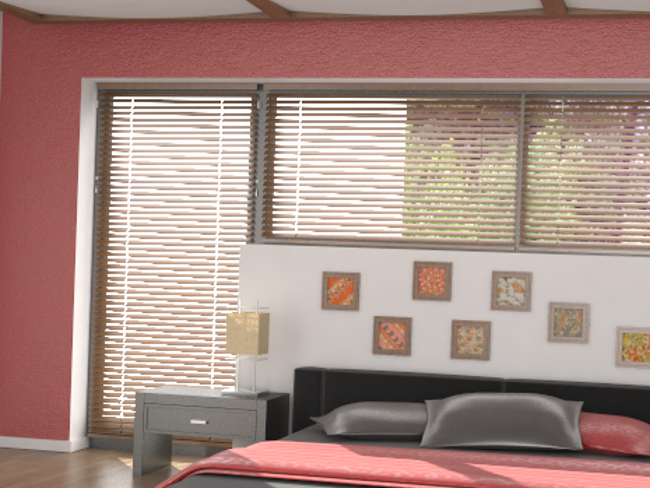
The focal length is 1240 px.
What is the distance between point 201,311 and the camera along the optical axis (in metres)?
7.01

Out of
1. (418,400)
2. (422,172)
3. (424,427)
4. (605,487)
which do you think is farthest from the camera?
(422,172)

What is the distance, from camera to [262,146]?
6.95 meters

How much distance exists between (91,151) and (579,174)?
2758mm

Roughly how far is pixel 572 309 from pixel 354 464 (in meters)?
2.02

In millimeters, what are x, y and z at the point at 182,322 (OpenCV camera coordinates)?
(-811, 448, 7081)

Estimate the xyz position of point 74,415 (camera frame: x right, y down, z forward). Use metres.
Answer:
(-1.42, 0.98, 7.04)

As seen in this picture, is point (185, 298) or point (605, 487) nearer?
point (605, 487)

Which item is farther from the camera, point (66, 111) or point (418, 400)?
point (66, 111)

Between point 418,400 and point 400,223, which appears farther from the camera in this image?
point 400,223

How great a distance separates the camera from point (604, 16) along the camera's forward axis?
6.02 meters

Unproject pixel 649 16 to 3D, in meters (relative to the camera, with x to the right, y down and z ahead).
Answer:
(1.57, -1.10, 5.98)

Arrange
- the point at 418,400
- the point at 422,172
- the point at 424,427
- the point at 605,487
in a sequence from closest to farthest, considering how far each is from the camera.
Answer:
the point at 605,487, the point at 424,427, the point at 418,400, the point at 422,172

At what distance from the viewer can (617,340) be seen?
20.0 ft

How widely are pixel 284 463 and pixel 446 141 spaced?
2.61 m

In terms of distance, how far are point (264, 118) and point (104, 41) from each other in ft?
3.26

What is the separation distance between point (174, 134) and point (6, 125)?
952 mm

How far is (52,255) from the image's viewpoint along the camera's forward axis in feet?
23.1

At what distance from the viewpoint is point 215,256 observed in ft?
22.9

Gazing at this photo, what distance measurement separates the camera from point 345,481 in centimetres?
441

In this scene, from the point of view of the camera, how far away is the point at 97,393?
714 cm

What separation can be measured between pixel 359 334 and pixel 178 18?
1.91m

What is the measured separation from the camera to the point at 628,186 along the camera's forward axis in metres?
6.39
